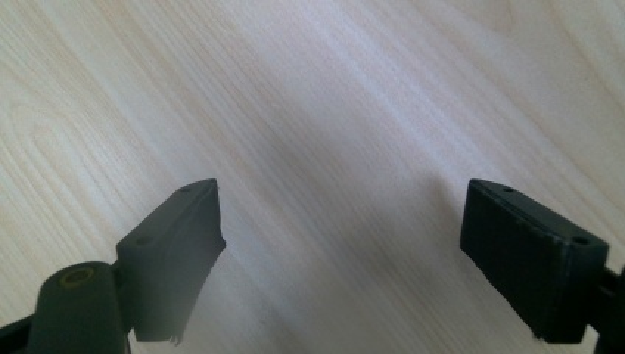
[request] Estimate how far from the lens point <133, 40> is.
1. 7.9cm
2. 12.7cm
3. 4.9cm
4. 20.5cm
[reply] 2
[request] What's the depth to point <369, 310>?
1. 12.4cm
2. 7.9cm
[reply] 1
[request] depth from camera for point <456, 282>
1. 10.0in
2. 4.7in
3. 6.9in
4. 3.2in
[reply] 2
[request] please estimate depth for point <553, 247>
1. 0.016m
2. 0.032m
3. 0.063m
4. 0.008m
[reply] 3
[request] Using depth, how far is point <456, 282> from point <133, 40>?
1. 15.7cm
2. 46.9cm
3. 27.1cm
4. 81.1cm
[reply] 1
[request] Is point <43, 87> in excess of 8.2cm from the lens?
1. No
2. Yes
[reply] 2
